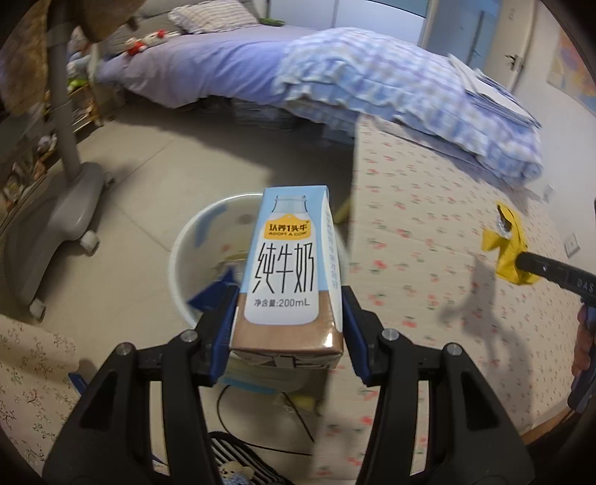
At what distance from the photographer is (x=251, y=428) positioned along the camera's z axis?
33.8 centimetres

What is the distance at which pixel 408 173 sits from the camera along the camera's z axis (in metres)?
0.328

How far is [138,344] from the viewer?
403 mm

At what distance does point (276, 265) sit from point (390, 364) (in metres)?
0.066

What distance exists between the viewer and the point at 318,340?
8.2 cm

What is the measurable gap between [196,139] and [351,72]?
691 millimetres

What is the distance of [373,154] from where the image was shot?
34.4cm

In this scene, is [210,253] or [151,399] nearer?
[210,253]

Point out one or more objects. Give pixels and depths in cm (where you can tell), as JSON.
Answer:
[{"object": "wrapper", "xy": [509, 243]}, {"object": "white trash bin", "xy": [194, 239], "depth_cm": 24.5}, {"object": "grey wheeled stand", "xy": [56, 209]}]

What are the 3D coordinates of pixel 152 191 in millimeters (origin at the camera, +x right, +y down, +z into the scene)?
(-459, -145, 664)

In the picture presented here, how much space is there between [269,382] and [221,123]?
1.000m

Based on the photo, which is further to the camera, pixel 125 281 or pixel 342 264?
pixel 125 281

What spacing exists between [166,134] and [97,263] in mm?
652

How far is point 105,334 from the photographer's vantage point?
394 millimetres

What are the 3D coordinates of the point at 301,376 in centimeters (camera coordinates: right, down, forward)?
(2.1, 22.4, 31.4)

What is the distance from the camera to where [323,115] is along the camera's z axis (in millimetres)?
552

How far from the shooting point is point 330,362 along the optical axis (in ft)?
0.292

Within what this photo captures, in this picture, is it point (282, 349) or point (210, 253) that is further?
point (210, 253)
